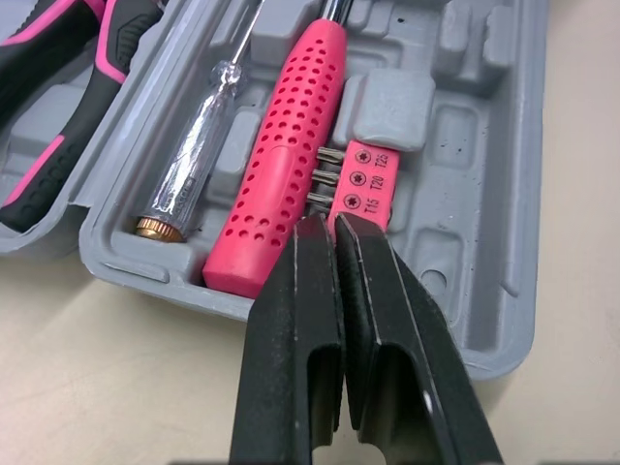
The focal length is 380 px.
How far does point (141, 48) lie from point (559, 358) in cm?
16.3

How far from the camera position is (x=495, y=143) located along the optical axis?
4.58 inches

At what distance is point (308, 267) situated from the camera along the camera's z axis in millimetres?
73

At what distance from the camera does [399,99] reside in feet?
0.378

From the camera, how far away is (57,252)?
11.4 centimetres

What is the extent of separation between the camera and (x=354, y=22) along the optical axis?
14.0 cm

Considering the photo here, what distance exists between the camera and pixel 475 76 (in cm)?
12.8

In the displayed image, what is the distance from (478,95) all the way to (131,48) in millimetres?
125

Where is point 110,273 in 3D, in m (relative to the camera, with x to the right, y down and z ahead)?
(-0.052, 0.011, 0.098)

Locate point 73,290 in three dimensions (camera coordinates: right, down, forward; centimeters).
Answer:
(-7.2, 1.8, 11.5)

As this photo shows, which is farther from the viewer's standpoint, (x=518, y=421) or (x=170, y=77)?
(x=170, y=77)

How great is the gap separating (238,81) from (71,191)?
2.50 inches

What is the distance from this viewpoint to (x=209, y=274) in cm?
9.7

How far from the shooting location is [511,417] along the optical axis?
95mm

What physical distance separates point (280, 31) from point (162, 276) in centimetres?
9.4

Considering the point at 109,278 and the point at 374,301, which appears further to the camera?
the point at 109,278
